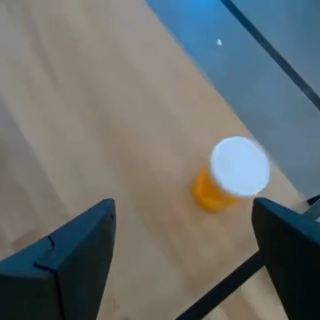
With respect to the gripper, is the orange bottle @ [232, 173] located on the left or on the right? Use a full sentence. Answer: Relative to the gripper, the orange bottle @ [232, 173] is on the right.
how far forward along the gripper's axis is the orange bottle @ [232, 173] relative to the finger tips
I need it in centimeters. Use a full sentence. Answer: Only counting the approach direction, the orange bottle @ [232, 173] is forward of the fingertip plane by 9.2 centimeters.
